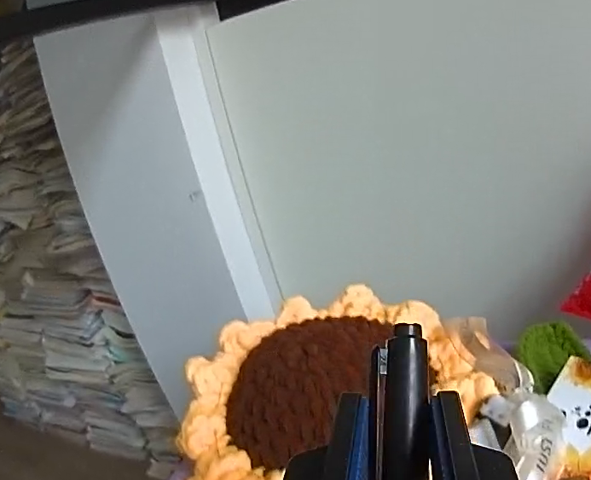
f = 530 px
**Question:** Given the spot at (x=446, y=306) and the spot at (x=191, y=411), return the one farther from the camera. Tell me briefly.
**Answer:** The spot at (x=446, y=306) is the more distant one.

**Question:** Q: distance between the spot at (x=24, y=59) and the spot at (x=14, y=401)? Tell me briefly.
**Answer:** roughly 42.2 inches

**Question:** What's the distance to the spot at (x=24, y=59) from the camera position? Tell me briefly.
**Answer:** Close to 30.7 inches.

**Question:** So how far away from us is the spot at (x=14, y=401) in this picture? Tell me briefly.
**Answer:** About 55.1 inches.

